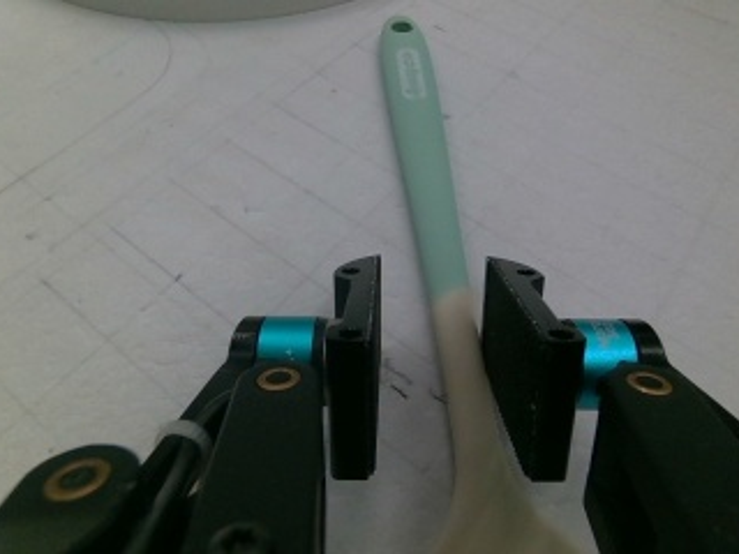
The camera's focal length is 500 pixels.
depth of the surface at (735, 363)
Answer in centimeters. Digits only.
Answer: 11.1
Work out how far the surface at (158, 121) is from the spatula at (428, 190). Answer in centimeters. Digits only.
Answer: 8.2
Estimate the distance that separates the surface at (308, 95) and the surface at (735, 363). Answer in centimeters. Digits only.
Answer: 13.5
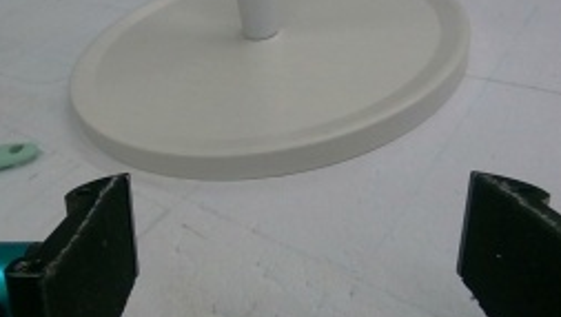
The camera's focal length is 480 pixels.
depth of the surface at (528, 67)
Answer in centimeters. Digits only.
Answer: 22.5
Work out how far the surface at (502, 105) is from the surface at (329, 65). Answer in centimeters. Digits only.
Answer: 7.4
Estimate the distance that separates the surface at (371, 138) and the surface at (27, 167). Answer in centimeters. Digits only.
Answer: 15.2
